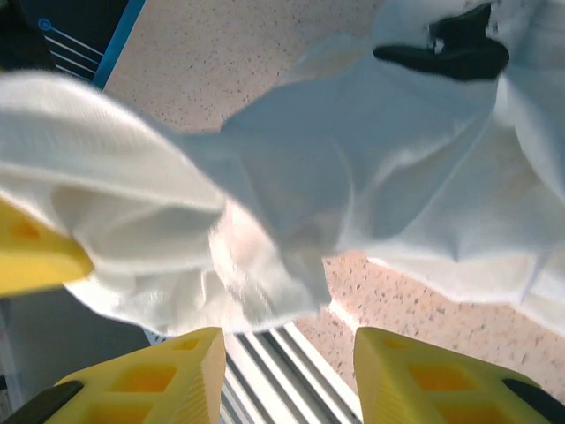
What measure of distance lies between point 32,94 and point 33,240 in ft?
0.114

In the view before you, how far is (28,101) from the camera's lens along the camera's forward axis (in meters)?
0.081

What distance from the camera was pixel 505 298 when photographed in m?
0.217

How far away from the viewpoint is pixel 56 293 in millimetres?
583

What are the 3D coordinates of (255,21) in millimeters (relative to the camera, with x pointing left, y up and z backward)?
(33, 226, -400)

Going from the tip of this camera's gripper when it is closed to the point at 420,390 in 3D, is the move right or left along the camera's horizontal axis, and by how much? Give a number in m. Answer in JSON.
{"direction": "right", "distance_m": 0.023}

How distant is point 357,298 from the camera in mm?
280

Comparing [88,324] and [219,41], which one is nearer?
[219,41]

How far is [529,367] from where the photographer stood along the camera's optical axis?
0.693 ft

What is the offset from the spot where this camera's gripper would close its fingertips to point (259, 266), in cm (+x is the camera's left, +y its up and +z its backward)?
(0.9, 1.9, -1.1)

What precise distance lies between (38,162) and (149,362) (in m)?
0.053

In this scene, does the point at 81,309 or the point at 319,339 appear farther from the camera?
the point at 81,309

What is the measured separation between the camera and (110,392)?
0.200 ft

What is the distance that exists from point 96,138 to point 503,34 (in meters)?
0.227

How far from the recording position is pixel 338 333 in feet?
0.934

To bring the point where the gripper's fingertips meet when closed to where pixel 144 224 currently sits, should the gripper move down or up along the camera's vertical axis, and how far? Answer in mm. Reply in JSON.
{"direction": "up", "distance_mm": 32}

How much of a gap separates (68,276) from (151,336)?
0.371 meters

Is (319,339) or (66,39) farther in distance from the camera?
(66,39)

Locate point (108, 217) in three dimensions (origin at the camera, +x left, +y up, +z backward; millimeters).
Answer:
(48, -1, -93)

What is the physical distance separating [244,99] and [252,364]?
280mm

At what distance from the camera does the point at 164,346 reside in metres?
0.078

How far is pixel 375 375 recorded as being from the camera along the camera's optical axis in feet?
0.239

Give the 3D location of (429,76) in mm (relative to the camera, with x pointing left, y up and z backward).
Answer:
(-82, 79, -194)

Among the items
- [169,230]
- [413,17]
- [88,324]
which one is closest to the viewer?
[169,230]

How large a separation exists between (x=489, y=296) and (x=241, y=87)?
322mm

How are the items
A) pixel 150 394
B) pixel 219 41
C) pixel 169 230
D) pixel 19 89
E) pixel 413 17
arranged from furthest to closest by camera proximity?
pixel 219 41, pixel 413 17, pixel 169 230, pixel 19 89, pixel 150 394

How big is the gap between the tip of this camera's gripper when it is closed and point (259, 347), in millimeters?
250
